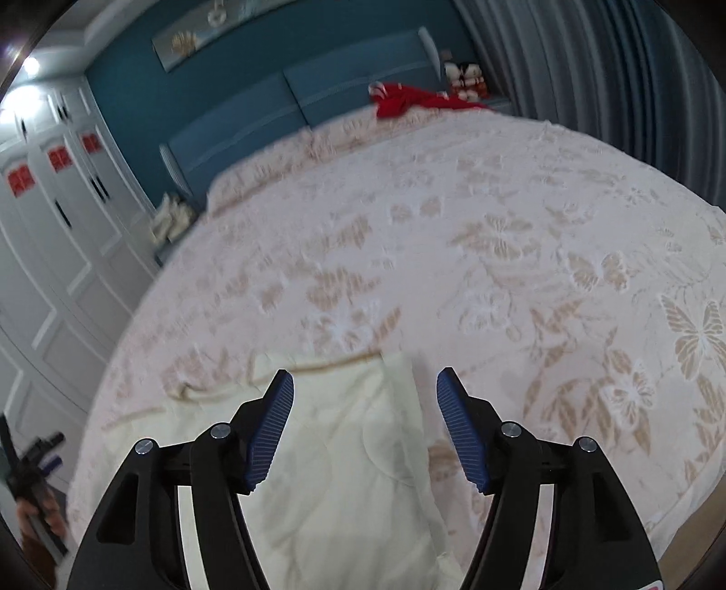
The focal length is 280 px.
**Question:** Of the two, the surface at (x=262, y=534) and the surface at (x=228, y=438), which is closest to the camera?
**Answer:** the surface at (x=228, y=438)

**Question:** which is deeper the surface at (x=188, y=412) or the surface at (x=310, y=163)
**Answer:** the surface at (x=310, y=163)

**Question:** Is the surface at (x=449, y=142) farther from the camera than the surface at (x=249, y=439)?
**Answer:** yes

